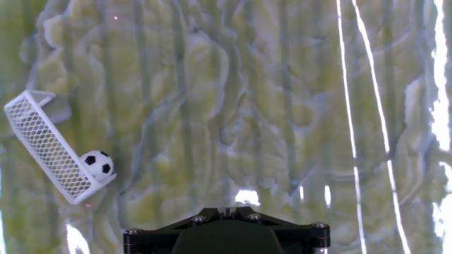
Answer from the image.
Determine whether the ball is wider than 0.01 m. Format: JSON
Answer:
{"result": true}
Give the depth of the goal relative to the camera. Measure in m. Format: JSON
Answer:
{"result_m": 0.310}
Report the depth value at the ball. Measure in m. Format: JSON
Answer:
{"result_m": 0.331}
